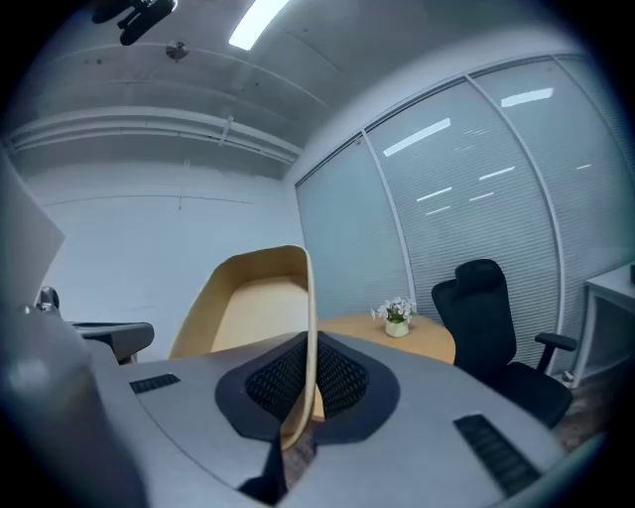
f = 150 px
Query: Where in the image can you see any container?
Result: column 253, row 308
